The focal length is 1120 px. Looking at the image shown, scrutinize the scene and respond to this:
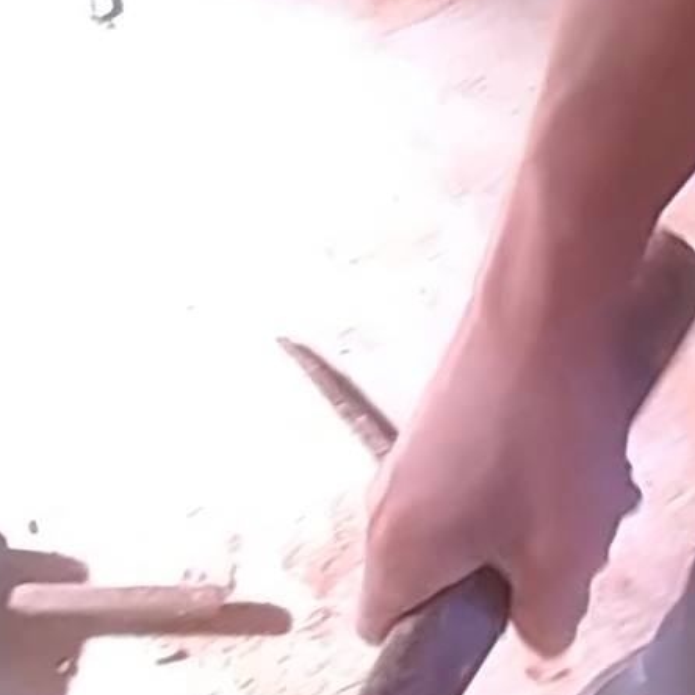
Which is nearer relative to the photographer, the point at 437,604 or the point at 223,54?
the point at 437,604

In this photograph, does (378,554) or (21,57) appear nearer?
(378,554)

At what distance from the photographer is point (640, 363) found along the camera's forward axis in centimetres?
40.3

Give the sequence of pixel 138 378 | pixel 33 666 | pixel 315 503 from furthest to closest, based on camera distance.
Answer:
pixel 138 378, pixel 315 503, pixel 33 666

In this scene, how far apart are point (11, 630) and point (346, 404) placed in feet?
1.493

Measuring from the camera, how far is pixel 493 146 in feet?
5.190

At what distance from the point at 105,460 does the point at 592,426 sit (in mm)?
1053

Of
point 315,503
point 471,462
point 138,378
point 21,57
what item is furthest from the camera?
point 21,57

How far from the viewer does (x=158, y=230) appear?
1.549m

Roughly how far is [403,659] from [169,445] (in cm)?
101.0

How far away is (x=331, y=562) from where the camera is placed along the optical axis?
121.8cm

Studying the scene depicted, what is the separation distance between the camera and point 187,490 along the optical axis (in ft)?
4.235

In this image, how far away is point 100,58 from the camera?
1.734 m

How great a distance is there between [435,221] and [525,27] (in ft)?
1.418

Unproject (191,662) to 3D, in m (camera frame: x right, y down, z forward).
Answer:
(-0.164, 0.332, 1.156)

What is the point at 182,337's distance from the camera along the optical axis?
4.699 ft

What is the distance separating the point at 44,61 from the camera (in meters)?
1.712

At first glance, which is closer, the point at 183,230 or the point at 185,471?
the point at 185,471

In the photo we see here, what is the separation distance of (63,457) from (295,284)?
37.2 centimetres

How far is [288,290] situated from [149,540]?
38.9cm

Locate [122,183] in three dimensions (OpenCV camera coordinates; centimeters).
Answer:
(-31.8, -23.0, 160.6)

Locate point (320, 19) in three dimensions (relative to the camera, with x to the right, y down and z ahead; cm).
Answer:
(-4.3, -50.0, 176.8)

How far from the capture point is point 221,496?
1285 mm
